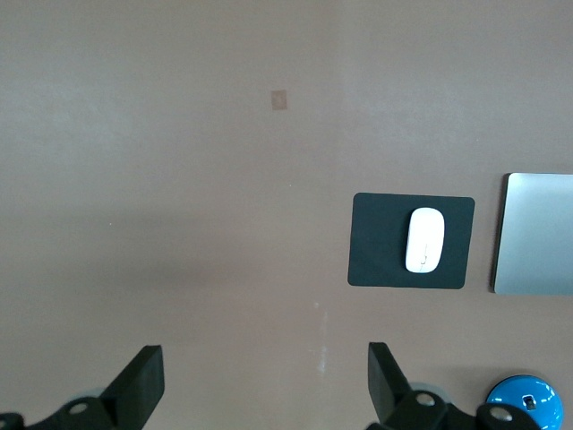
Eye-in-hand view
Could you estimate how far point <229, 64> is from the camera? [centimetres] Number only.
53.9
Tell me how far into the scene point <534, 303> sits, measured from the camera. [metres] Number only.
0.609
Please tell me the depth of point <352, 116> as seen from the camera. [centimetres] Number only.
55.5
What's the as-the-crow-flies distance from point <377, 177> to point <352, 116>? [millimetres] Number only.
108
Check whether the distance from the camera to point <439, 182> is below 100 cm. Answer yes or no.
yes
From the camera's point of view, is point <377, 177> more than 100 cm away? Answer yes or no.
no
